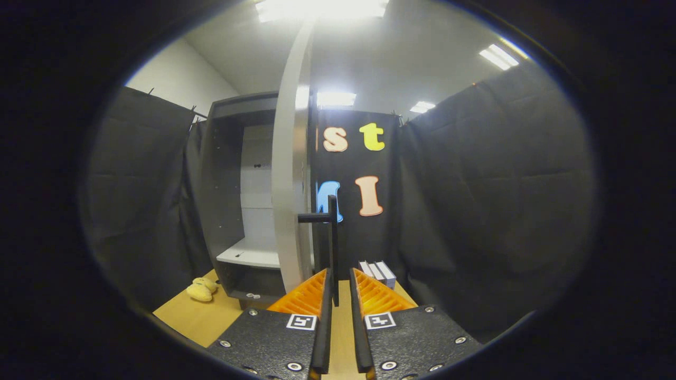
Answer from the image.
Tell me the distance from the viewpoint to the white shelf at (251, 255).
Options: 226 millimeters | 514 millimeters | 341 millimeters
514 millimeters

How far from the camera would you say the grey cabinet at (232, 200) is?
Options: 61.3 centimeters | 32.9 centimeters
61.3 centimeters

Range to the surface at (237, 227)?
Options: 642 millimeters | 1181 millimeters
642 millimeters

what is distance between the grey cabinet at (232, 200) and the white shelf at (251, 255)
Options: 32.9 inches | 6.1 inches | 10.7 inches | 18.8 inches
10.7 inches

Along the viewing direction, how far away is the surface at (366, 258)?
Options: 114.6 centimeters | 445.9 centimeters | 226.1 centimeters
114.6 centimeters

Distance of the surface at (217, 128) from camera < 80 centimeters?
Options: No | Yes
Yes

